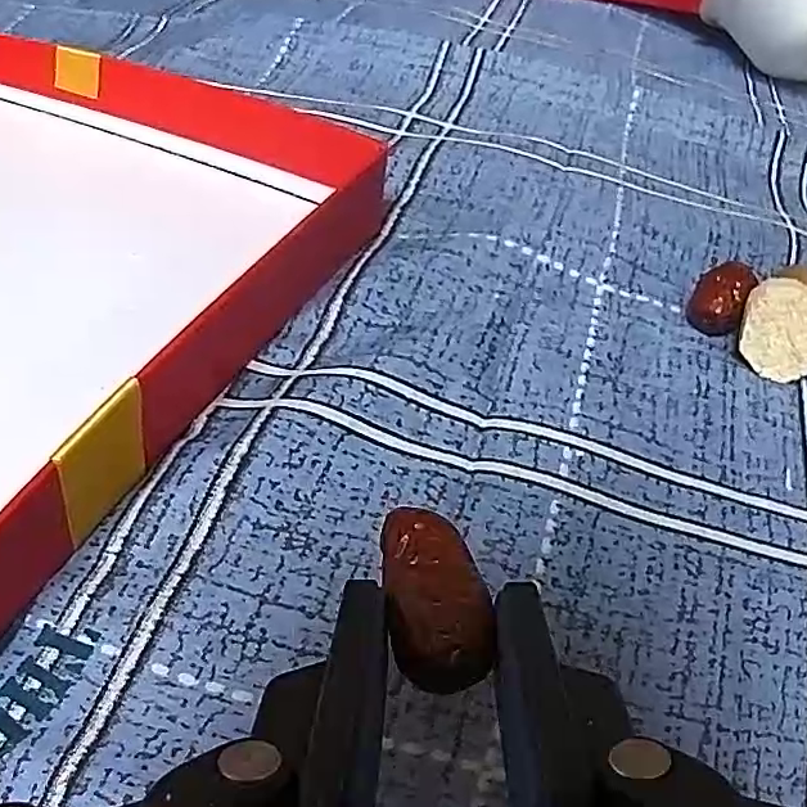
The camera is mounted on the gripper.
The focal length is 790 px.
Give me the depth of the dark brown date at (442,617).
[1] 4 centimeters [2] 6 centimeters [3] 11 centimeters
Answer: [3] 11 centimeters
